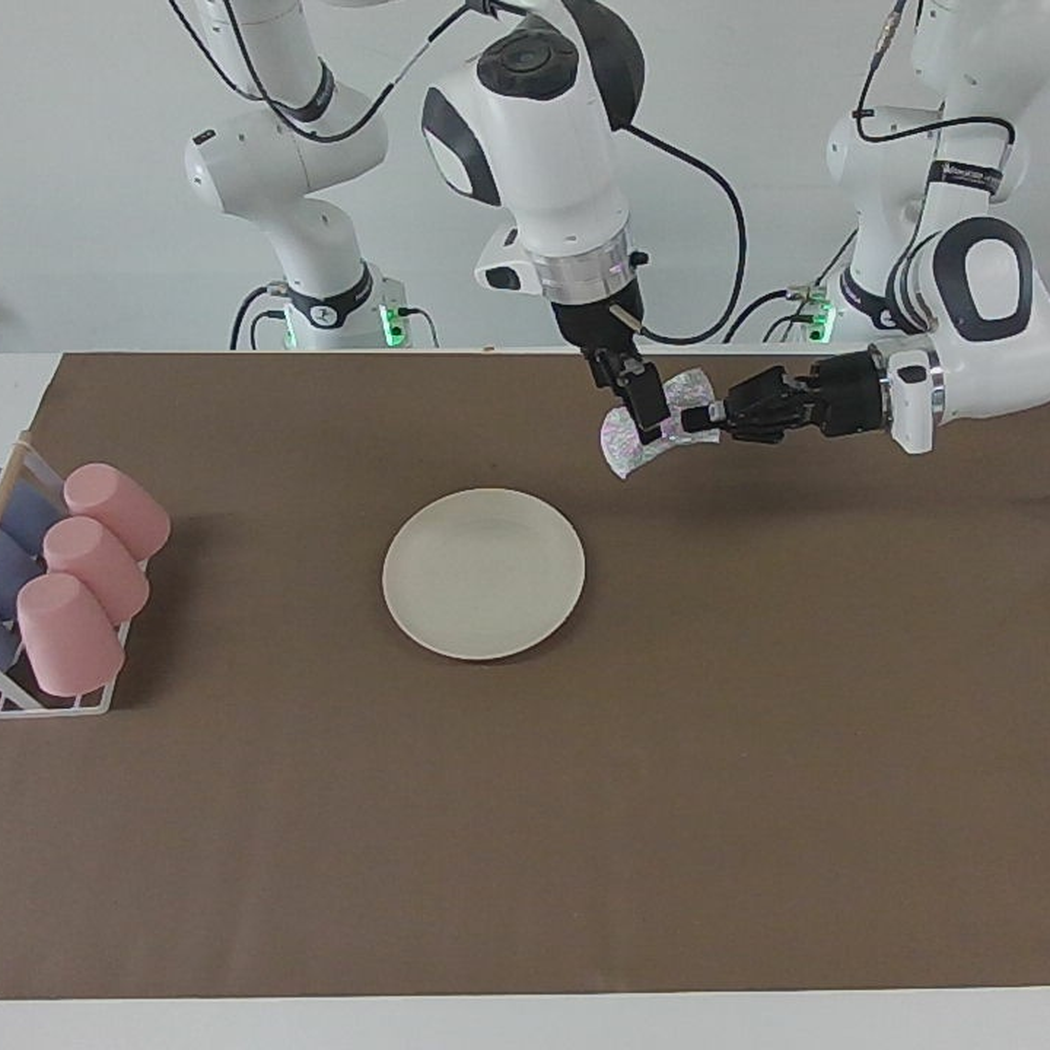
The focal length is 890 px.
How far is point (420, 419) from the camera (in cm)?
117.3
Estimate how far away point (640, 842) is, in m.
0.862
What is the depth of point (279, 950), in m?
0.801
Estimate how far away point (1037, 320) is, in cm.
78.7
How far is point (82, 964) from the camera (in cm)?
79.1
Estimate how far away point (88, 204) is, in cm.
172.3
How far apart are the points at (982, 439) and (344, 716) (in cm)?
85.6
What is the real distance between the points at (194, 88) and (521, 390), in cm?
89.9
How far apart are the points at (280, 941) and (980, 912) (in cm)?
63.9
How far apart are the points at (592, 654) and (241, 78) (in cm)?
74.8
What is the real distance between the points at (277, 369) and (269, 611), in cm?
38.5
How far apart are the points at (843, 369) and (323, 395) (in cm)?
71.2
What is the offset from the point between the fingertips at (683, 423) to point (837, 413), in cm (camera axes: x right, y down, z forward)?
13.6, -0.5, -3.7
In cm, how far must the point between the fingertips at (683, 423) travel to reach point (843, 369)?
15.3
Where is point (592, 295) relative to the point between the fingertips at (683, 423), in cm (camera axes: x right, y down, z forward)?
-8.2, -8.2, -15.3
